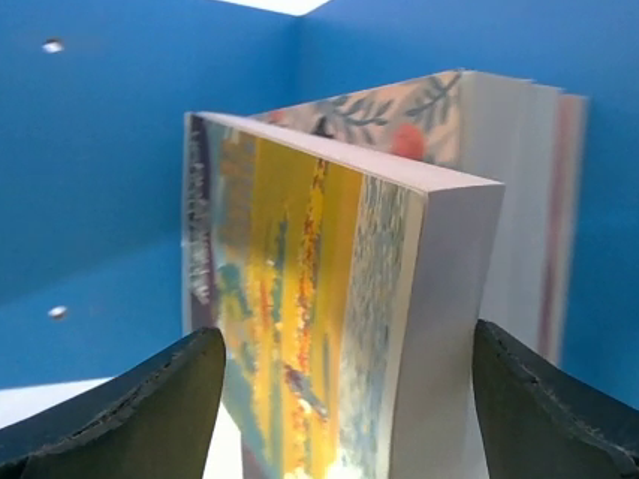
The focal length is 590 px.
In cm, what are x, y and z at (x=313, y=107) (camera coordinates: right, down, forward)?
(-0.2, -5.2, 23.4)

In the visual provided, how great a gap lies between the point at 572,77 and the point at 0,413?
2.023 ft

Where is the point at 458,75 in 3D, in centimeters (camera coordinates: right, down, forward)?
(3.6, -4.2, 15.0)

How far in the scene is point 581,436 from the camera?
0.244ft

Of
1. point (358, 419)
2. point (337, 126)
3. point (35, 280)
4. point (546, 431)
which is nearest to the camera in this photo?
point (546, 431)

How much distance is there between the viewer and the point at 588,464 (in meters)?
0.067

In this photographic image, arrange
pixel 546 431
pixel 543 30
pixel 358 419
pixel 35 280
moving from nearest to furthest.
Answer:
pixel 546 431 → pixel 358 419 → pixel 543 30 → pixel 35 280

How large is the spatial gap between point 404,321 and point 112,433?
0.064 m

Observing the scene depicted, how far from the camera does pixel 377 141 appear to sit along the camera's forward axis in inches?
7.49

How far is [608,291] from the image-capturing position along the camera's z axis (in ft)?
0.525

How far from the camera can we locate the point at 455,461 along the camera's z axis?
149mm

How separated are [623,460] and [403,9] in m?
0.219

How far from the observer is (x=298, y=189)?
173 mm

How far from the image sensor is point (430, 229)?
0.389 feet

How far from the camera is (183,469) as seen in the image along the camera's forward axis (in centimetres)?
11.5

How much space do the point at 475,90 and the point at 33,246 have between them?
0.219 meters

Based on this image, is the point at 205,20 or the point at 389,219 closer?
the point at 389,219

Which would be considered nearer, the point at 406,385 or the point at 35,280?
the point at 406,385

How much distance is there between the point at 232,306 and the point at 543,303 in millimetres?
125

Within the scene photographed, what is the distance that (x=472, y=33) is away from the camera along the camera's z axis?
0.684 feet

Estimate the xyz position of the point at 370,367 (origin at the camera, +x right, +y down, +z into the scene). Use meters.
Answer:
(0.012, 0.031, 0.142)

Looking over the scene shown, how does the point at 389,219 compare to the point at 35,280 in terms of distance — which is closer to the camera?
the point at 389,219

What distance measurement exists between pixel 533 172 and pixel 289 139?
0.072 metres
